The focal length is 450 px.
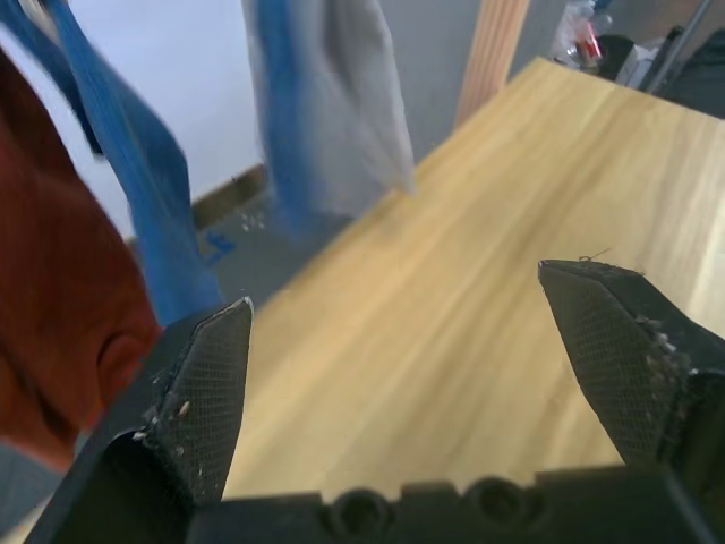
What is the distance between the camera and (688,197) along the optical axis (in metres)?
0.382

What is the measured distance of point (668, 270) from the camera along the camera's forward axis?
0.333 meters

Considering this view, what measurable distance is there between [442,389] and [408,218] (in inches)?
5.64

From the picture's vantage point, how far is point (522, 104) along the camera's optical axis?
1.532ft

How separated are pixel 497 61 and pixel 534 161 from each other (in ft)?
0.435

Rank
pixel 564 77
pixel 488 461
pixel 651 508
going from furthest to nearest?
pixel 564 77, pixel 488 461, pixel 651 508

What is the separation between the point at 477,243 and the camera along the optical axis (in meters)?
0.343

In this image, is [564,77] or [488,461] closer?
[488,461]

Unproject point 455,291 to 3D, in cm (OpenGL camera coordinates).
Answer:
(6.4, -1.5, -31.4)

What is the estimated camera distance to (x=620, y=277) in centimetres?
8.1

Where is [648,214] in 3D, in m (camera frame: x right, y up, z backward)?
(0.237, 0.046, -0.369)

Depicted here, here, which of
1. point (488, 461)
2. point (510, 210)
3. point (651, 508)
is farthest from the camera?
point (510, 210)

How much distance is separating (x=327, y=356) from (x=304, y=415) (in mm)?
40

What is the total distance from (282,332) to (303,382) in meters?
0.039

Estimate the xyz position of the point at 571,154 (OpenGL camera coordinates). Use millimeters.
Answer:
(194, 109, -416)

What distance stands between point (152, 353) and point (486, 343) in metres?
0.247

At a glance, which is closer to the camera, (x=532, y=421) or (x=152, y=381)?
(x=152, y=381)

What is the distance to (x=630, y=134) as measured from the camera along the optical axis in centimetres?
43.9

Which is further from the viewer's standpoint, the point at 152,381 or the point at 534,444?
the point at 534,444

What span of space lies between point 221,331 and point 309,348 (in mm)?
200

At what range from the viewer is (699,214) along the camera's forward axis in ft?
1.213

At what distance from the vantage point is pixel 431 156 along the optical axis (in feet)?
1.338

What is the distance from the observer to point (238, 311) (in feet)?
0.334
